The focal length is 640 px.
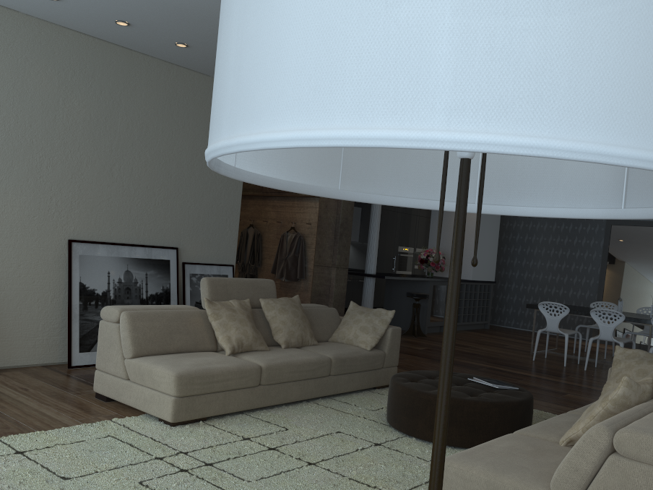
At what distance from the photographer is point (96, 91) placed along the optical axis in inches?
235

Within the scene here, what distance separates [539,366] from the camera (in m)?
8.20

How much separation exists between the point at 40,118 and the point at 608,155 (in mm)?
5839

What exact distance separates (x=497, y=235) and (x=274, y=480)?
31.8 feet

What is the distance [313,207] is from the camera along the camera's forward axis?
919 cm

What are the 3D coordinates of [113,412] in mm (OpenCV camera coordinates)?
(-1481, 1161, 4472)

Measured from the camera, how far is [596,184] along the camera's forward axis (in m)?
1.09

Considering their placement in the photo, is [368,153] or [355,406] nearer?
[368,153]

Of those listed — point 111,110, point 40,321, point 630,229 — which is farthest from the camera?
point 630,229

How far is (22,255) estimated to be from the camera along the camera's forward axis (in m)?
5.56

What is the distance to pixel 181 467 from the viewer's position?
3.45 m

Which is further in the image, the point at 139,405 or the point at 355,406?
the point at 355,406

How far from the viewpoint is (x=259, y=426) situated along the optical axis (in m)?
4.35

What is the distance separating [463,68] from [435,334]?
34.0 ft

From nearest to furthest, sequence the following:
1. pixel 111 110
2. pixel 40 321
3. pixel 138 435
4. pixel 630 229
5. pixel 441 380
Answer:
pixel 441 380 → pixel 138 435 → pixel 40 321 → pixel 111 110 → pixel 630 229

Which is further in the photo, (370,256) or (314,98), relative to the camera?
(370,256)

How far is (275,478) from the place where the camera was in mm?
3418

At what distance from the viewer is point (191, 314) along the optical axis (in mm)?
5007

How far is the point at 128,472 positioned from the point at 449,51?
3.29 metres

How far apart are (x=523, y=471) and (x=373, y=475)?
3.58 feet

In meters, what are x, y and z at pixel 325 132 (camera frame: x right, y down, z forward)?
(0.00, -0.10, 0.59)

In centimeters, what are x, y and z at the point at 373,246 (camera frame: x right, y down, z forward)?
(74, 2, 1003)

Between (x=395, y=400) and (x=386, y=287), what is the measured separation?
670 cm
